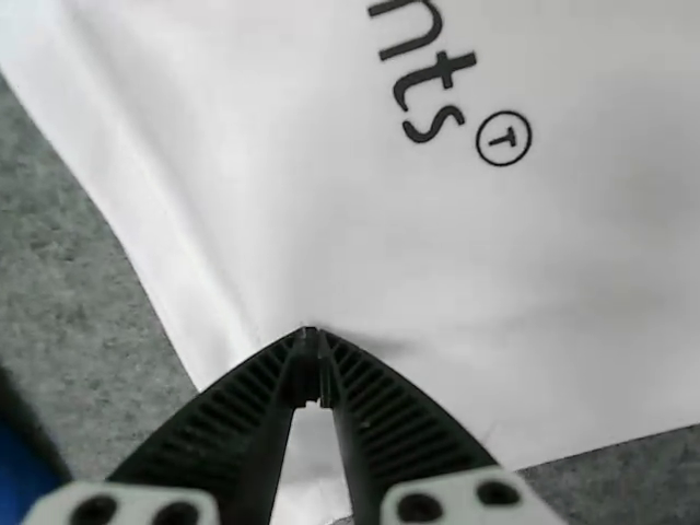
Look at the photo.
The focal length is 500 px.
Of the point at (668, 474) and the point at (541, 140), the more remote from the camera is the point at (668, 474).
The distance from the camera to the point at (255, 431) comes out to 3.6 inches.
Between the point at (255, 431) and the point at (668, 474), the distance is 5.3 inches.
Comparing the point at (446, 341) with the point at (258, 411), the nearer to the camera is the point at (258, 411).
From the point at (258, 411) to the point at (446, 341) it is 2.3 inches.
